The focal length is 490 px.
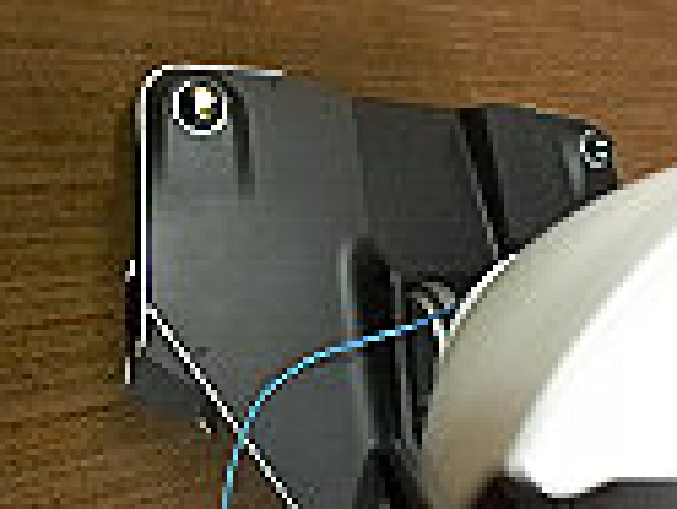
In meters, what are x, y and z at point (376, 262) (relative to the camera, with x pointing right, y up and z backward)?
(0.037, -0.008, -0.483)

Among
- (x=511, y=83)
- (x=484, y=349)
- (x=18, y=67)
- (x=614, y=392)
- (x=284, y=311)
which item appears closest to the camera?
(x=614, y=392)

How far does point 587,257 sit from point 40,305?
68.3 centimetres

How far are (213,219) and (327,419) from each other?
0.214 meters

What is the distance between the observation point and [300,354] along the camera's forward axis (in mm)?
452

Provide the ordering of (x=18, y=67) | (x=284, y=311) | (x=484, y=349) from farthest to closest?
(x=18, y=67)
(x=284, y=311)
(x=484, y=349)

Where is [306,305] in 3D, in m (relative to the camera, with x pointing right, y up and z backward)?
(-0.031, -0.049, -0.468)

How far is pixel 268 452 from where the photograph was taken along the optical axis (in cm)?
42.5

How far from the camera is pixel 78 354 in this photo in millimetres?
593

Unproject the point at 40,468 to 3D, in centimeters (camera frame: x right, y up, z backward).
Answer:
(-37.5, -27.0, -62.0)

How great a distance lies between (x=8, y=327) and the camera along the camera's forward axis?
2.066 ft

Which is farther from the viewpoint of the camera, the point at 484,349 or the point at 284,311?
the point at 284,311

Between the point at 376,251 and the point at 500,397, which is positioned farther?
the point at 376,251

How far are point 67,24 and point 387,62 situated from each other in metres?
0.451

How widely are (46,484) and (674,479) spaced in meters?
0.691

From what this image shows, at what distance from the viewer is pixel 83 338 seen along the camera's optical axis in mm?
596

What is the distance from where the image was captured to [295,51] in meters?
0.726

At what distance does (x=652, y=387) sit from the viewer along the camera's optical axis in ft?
0.413

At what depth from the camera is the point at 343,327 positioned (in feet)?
1.548

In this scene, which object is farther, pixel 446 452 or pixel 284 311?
pixel 284 311

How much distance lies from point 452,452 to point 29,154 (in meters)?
0.731

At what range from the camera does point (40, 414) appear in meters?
0.610

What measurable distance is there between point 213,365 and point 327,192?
0.678 feet
